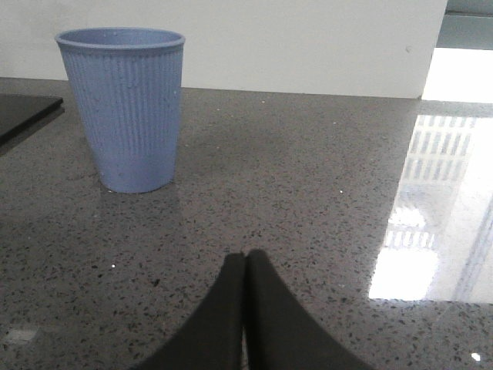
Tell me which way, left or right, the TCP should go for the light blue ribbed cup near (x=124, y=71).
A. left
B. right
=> A
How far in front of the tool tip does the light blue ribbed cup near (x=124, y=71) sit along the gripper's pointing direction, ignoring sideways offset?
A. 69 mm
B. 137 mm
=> B
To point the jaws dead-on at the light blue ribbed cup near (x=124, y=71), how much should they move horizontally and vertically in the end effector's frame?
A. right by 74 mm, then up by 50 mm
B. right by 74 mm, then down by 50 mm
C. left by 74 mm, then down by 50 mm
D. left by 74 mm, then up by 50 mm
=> D
